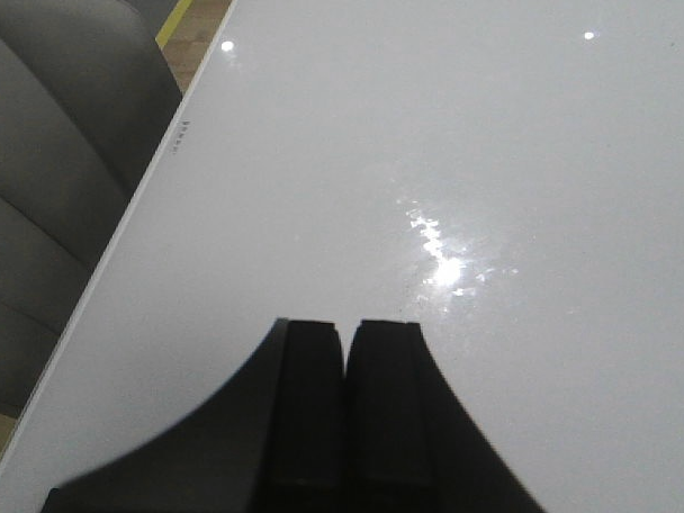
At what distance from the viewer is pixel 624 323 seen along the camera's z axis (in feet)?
1.240

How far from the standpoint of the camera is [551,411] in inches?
13.99

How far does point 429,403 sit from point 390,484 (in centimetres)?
1.9

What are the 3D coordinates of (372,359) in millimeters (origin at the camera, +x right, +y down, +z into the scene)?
(6, 19, 101)

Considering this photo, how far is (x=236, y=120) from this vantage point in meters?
0.557

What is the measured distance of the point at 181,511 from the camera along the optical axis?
0.207 ft

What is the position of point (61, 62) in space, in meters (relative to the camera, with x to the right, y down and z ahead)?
(-0.314, -0.218, 0.619)

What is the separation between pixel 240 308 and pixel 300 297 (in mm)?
49

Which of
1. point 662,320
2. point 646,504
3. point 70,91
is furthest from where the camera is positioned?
point 70,91

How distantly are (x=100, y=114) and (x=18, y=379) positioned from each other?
1.031 ft

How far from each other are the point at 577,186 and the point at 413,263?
5.86 inches

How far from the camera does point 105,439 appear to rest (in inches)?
15.58

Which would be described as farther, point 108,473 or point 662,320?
point 662,320

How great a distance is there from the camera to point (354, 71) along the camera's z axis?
0.567 meters

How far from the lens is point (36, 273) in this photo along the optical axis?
2.005ft

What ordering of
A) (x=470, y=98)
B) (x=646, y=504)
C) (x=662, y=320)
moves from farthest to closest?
(x=470, y=98) → (x=662, y=320) → (x=646, y=504)

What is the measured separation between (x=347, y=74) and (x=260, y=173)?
0.149 m

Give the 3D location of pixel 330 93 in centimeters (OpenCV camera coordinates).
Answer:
(-1.2, -16.5, 55.5)

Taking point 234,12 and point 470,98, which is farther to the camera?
point 234,12

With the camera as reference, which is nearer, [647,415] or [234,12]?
[647,415]

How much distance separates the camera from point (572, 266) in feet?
1.334

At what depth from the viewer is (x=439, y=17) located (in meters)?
0.591

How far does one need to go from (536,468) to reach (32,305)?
52.7 centimetres
